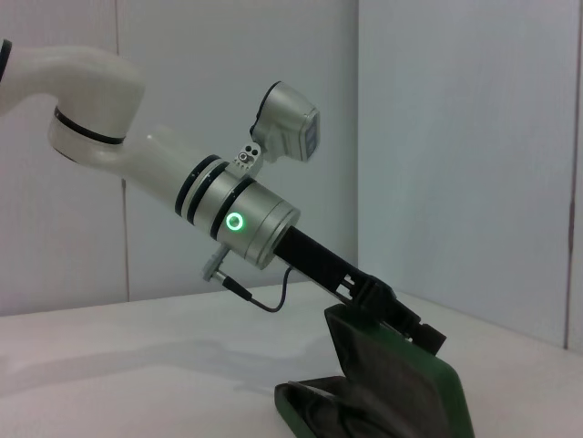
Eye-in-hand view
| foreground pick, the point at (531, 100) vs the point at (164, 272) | the point at (531, 100) |
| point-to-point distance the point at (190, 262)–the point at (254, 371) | 30 cm |
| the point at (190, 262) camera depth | 80 cm |
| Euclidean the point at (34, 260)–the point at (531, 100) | 62 cm |
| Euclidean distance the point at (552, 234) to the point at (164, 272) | 50 cm |
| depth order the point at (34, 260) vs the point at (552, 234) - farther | the point at (34, 260) |
